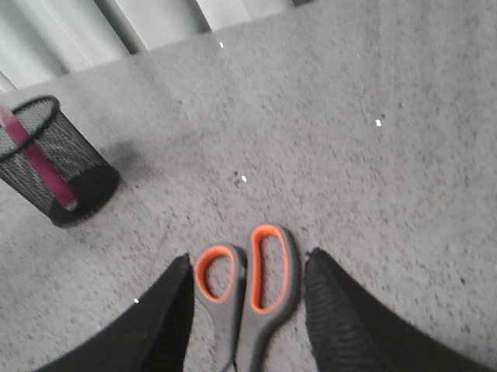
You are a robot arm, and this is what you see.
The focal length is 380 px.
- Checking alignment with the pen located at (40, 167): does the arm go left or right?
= left
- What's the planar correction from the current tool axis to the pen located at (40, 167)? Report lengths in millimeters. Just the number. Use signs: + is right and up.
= -185, -40
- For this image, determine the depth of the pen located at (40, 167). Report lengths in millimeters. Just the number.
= 342
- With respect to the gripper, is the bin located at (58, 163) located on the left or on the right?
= left
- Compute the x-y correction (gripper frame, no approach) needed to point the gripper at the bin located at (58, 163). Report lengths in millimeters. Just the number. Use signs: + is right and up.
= -173, -40
